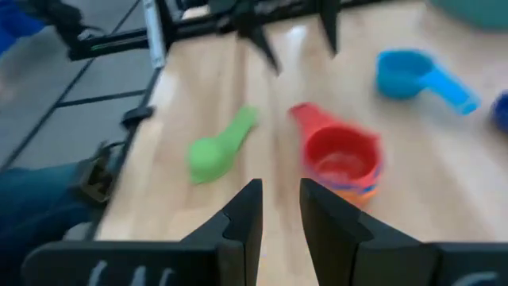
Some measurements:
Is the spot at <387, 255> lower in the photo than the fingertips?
yes
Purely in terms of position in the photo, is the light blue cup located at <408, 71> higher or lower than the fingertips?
higher
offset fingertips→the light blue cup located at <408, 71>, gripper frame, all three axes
right 8.2in, then up 1.0in, then forward 11.1in
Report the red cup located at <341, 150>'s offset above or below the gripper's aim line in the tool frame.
down 2.0in
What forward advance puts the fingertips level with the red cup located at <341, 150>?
around 6.6in
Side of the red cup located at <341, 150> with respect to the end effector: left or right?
right
